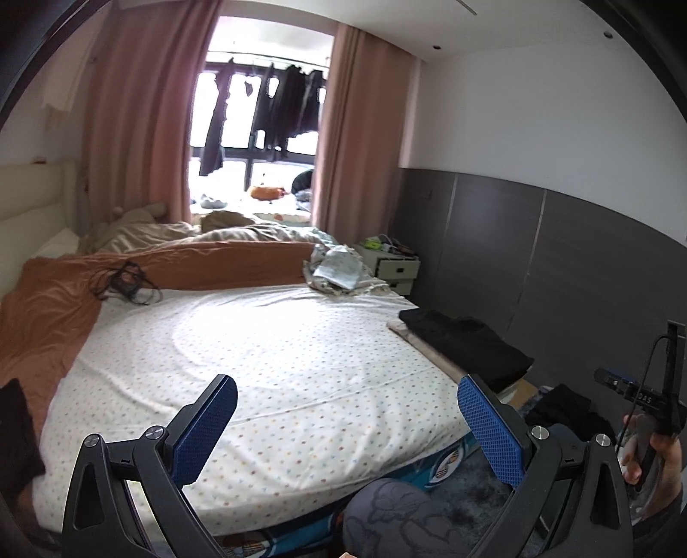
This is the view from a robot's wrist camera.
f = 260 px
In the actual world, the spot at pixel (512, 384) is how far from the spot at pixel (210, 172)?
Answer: 228.1 cm
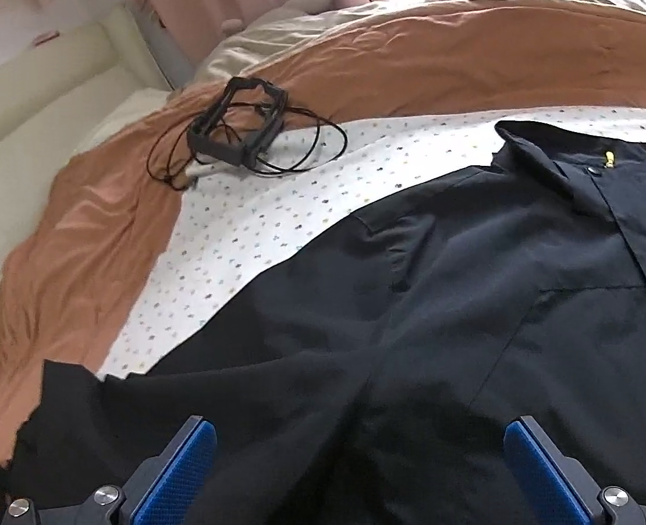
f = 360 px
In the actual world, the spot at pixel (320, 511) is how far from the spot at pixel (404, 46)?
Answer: 53.7 cm
